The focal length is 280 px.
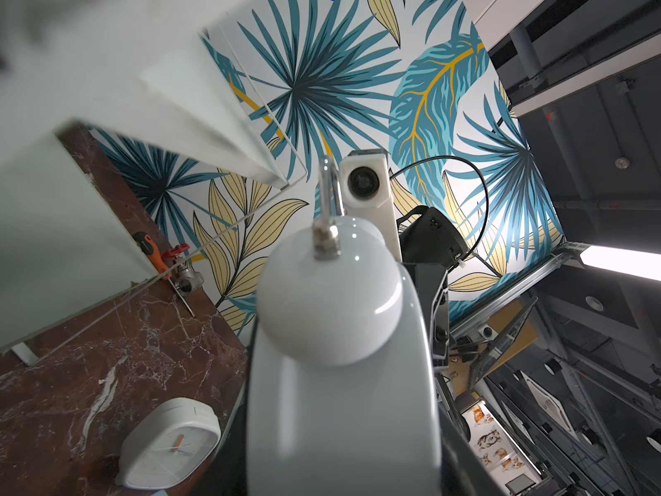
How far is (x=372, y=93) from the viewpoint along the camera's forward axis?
0.71m

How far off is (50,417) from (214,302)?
1.553 feet

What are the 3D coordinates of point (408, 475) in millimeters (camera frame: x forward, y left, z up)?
(65, -19, -50)

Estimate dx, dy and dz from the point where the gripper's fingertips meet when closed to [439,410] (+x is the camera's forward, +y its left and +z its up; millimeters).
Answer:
(-12, -29, 4)

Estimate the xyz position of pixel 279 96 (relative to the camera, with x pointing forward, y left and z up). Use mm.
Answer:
(706, 128, 358)

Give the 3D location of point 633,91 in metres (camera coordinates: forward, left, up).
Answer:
(2.119, -2.459, 1.185)

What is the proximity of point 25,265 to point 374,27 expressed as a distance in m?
0.79

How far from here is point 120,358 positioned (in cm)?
41.6

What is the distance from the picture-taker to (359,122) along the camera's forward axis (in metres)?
0.72

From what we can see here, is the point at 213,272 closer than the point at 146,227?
No

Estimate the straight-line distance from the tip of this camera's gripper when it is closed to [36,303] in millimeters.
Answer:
220

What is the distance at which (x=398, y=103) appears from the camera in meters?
0.71

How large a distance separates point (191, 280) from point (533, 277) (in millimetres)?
921

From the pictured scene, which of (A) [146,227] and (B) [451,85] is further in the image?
(B) [451,85]

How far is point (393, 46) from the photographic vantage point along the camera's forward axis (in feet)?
2.29

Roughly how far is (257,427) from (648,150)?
11.716ft

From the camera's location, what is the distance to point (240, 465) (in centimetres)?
7.1

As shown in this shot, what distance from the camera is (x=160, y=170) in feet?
2.36

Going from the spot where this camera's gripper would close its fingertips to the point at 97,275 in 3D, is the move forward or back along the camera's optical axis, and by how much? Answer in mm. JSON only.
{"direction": "forward", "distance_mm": 151}

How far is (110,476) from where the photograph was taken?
32.5 cm

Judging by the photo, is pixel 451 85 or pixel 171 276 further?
pixel 451 85

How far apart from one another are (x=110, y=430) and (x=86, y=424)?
2.8 cm

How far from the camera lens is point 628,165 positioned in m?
2.40

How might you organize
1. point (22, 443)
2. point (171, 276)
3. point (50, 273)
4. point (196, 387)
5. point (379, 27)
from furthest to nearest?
point (379, 27), point (171, 276), point (196, 387), point (22, 443), point (50, 273)

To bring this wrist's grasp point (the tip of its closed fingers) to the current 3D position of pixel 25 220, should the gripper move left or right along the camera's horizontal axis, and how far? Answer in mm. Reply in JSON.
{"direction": "left", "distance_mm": 230}

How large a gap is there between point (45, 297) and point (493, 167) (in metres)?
0.89

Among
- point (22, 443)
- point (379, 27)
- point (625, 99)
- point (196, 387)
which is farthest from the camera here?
point (625, 99)
